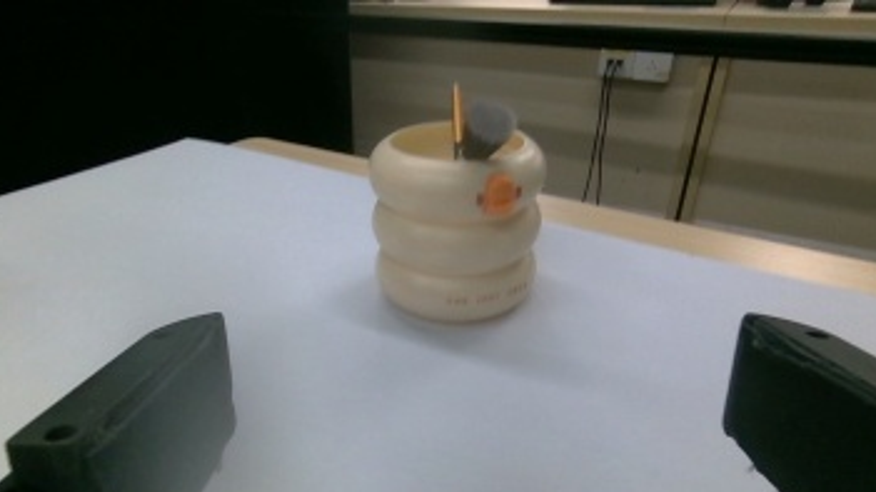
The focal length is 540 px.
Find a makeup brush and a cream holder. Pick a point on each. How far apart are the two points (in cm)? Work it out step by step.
Makeup brush: at (487, 116), depth ≈ 26.5 cm
Cream holder: at (455, 213), depth ≈ 28.4 cm
Difference across the image ≈ 4.7 cm
Depth difference = 28.4 - 26.5 = 1.9 cm
Straight-line distance = √(difference across the image² + depth difference²) = √(4.7² + 1.9²) = 5.1 cm
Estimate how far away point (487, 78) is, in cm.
155.5
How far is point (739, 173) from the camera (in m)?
1.377
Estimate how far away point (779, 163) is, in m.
1.320
